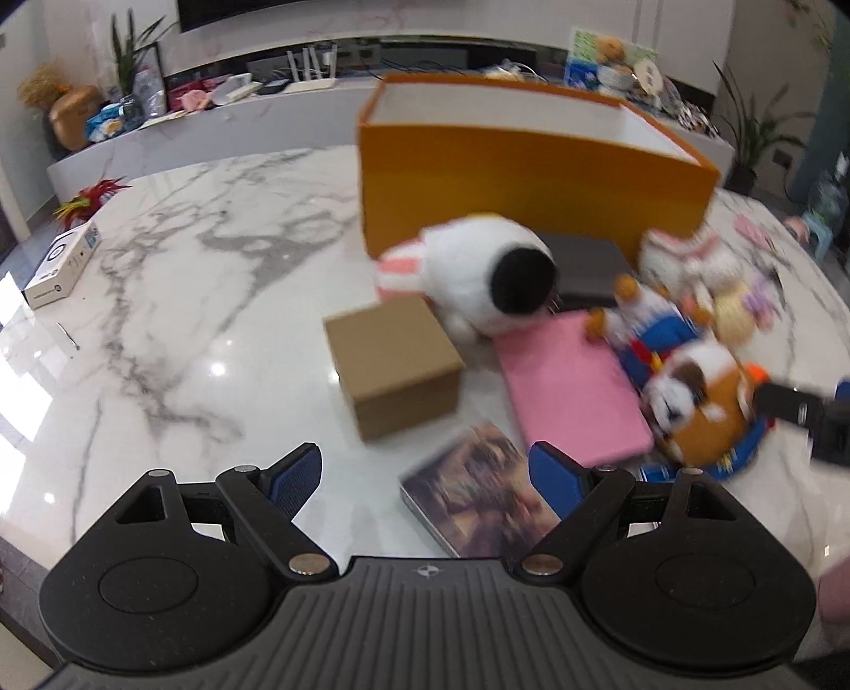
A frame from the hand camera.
**Question:** Can you tell how far the small cardboard box at (x=392, y=367) is from the camera? Tell me briefly.
**Answer:** Somewhere near 19.5 cm.

**Question:** Can you estimate how wide the small cardboard box at (x=392, y=367) actually is? Tell me briefly.
**Answer:** It's about 6.0 cm across.

**Question:** How much distance lies between the brown-and-blue plush at (x=696, y=408) and the pink flat case at (x=568, y=382), point to point? Tell me briefly.
**Answer:** 7.6 cm

**Question:** how far the large open orange box at (x=531, y=175) from the picture book at (x=479, y=499)
Tell me briefly.
**Answer:** About 21.8 cm, straight-line.

**Question:** How distant is the small cardboard box at (x=392, y=367) from the dark grey box at (x=583, y=265)? Tell me briefly.
**Answer:** Somewhere around 16.6 cm.

